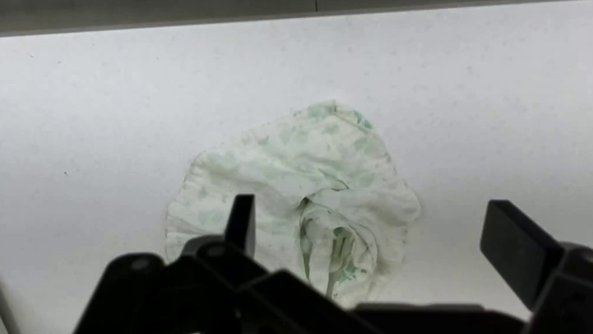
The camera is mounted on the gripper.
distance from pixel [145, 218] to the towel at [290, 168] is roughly 16.2 centimetres
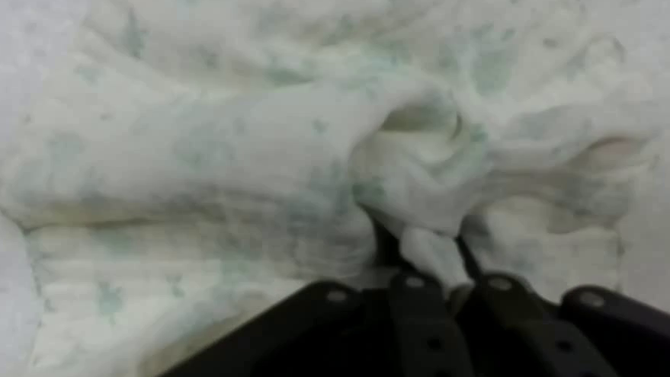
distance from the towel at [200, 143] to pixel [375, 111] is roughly 4.5 centimetres
